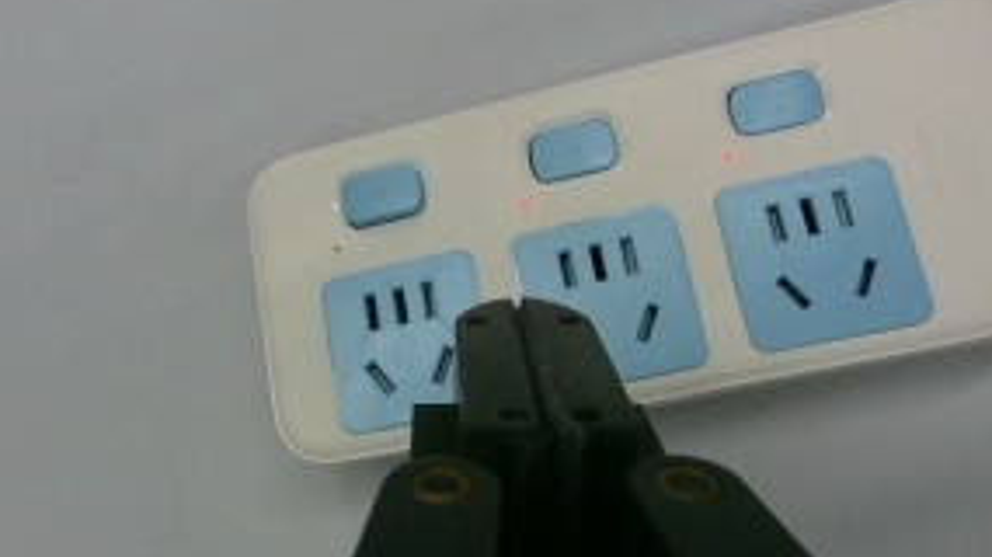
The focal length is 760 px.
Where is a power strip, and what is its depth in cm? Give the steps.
Pixel: (795, 196)
Edge pixels: (633, 70), (707, 392)
Size in the image = √((707 − 633)² + (392 − 70)²) = 330 px
Physical size ≈ 6.9 cm
Depth = focal length × physical size ÷ size in the image = 760 × 6.9 ÷ 330 = 15.9 cm
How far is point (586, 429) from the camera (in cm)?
8.0
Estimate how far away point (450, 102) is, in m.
0.200
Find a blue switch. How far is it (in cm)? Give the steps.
Pixel: (777, 102)
Edge pixels: (729, 113), (821, 93)
Size in the image = √((821 − 729)² + (113 − 93)²) = 94 px
Physical size ≈ 1.8 cm
Depth = focal length × physical size ÷ size in the image = 760 × 1.8 ÷ 94 = 14.6 cm
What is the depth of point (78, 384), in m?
0.205
